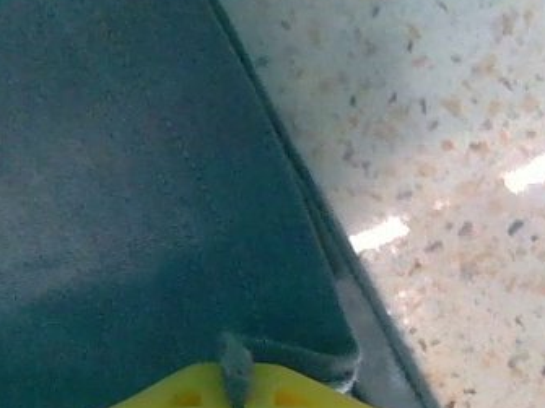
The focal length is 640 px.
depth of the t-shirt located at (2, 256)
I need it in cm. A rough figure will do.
That's 12 centimetres.
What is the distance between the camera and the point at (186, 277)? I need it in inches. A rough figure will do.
Its depth is about 5 inches.
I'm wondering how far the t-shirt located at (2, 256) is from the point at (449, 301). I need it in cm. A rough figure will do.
Estimated: 9 centimetres.
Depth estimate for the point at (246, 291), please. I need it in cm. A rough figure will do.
The point at (246, 291) sits about 12 centimetres away.
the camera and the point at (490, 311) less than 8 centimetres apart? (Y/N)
N
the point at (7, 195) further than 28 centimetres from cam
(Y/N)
N
